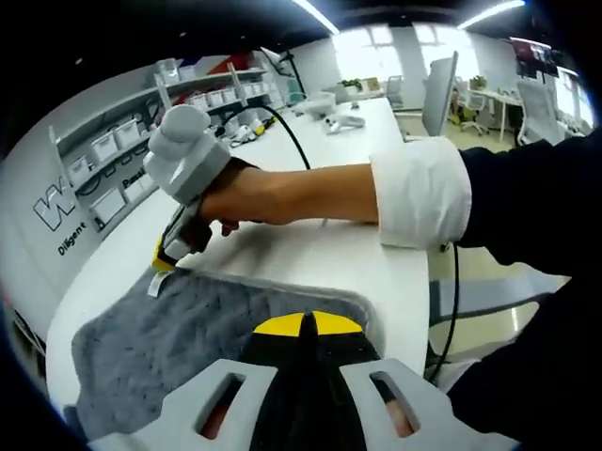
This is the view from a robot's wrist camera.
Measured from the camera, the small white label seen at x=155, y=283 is two hundred five millimetres away.
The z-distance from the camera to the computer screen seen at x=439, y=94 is five hundred three millimetres.
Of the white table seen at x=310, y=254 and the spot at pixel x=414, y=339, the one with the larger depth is the white table seen at x=310, y=254.
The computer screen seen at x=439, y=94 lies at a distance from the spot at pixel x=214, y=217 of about eight hundred forty-two millimetres.
